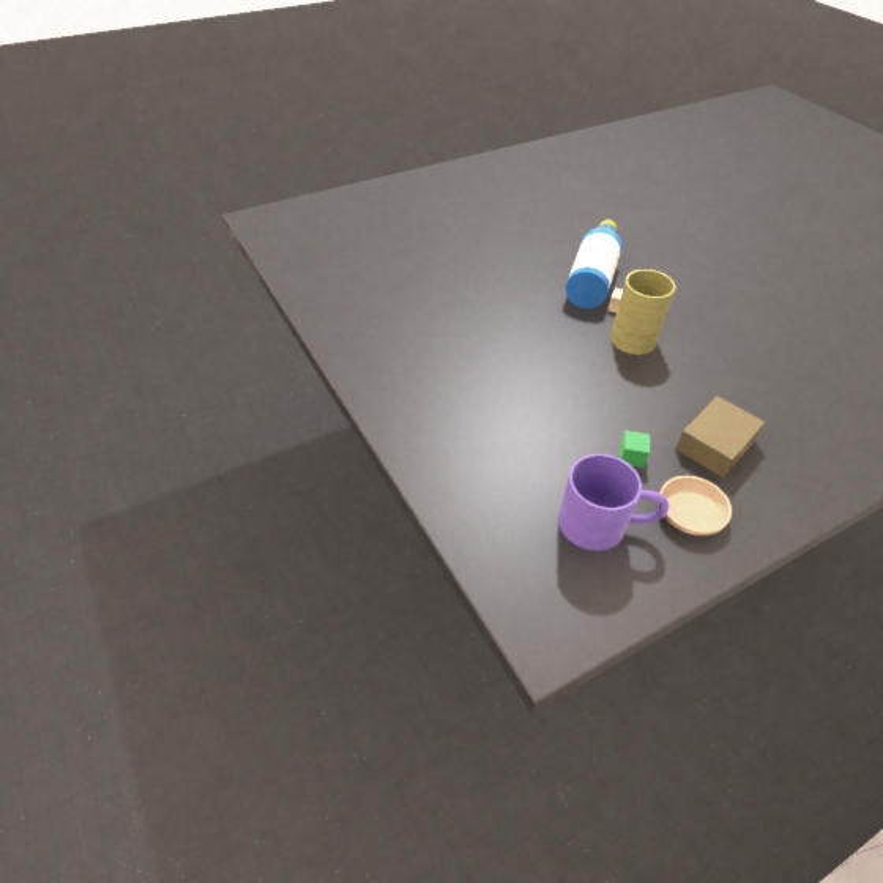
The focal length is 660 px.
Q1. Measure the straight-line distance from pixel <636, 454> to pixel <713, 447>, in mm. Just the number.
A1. 91

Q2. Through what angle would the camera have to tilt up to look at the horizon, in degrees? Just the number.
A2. 48

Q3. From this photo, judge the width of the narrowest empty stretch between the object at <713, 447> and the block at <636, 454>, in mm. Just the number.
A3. 40

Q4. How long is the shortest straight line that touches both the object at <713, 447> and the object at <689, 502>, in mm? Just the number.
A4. 34

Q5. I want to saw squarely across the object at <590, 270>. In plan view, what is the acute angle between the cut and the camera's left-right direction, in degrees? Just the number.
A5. 18

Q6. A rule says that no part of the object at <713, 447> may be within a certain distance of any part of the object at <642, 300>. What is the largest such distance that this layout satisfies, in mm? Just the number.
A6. 135

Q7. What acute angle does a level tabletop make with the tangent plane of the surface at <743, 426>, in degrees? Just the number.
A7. 0

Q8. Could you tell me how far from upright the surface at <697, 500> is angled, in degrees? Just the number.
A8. 89

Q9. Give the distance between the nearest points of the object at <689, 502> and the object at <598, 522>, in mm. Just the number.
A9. 18

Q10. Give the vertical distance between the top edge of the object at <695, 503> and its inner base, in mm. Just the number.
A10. 13

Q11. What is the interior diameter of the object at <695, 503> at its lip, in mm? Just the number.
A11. 74

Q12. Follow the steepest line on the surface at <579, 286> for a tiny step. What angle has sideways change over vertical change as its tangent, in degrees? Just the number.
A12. 0

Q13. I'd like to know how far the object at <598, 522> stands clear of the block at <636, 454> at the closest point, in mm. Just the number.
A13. 62

